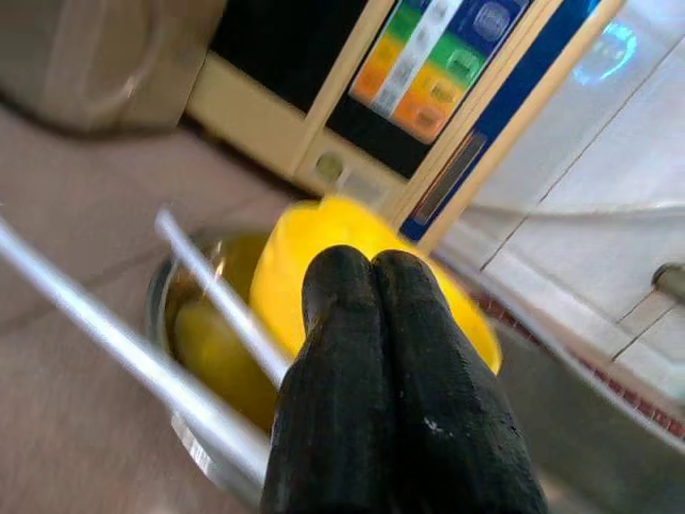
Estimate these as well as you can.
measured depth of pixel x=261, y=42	0.28 metres
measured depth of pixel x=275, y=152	0.30 metres
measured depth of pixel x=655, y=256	0.45 metres
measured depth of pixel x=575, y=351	0.44 metres
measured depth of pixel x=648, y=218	0.44 metres
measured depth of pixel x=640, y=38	0.39 metres
